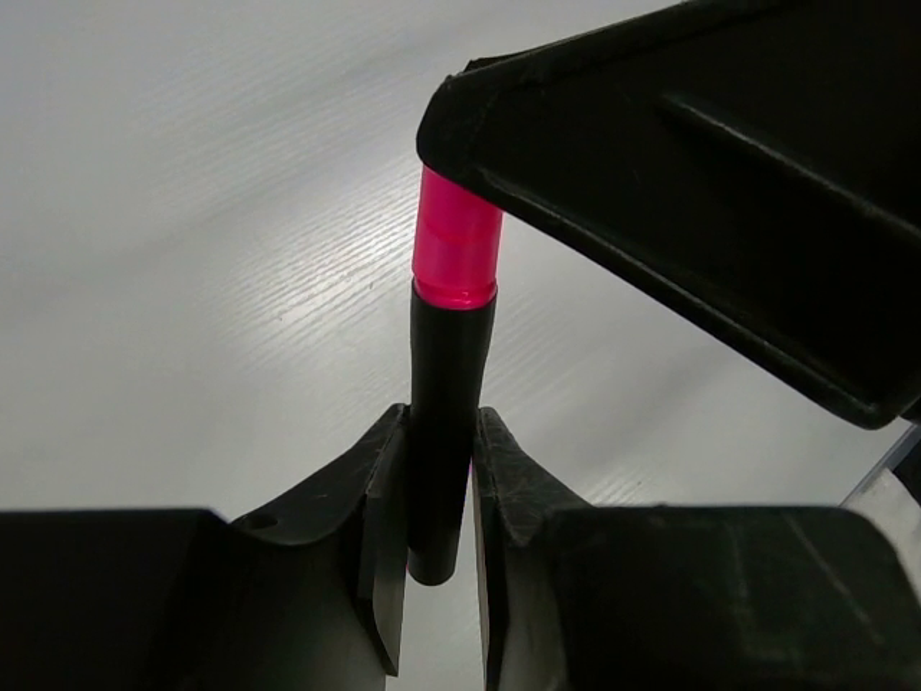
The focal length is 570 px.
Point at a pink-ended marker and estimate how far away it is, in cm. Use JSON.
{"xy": [458, 226], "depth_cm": 9.8}
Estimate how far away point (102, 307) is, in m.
0.272
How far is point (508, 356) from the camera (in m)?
0.315
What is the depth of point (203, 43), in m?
0.311
